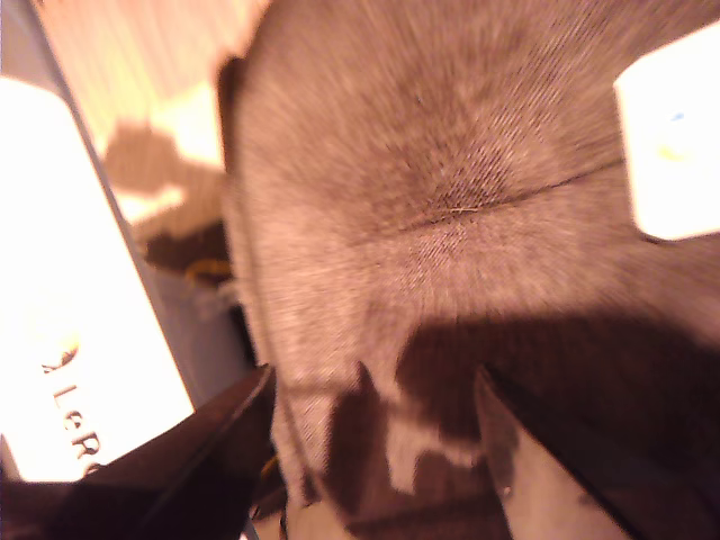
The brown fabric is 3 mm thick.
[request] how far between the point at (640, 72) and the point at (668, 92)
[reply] Approx. 9 mm.
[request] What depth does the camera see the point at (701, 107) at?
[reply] Approx. 121 mm.
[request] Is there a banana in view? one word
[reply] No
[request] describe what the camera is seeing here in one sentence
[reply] A close, motion-blurred view of brown fabric with a seam or crease, with a white object at the right, a white surface with dark lettering at the left, and dark gripper fingers at the bottom.
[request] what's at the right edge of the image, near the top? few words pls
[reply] a white object with rounded corners
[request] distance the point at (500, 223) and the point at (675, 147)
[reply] Approx. 52 mm.
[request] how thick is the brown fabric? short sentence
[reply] The brown fabric is 3 mm thick.
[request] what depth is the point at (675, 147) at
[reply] Approx. 126 mm.
